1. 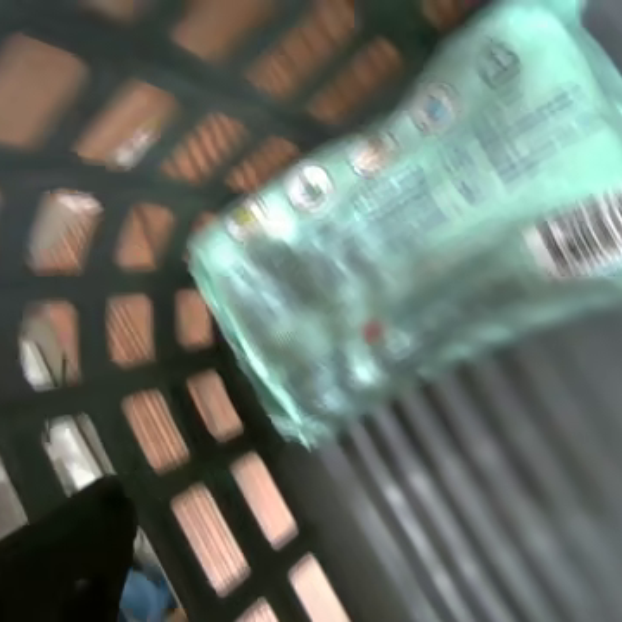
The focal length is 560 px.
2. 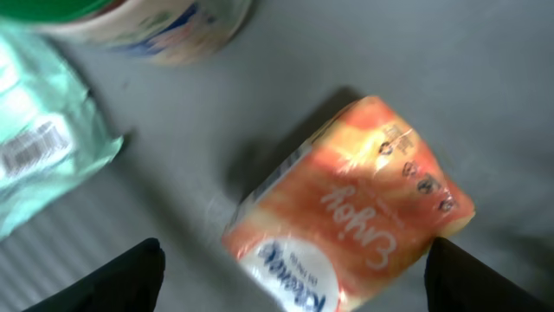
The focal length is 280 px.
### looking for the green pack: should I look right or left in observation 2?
Left

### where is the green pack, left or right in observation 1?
Right

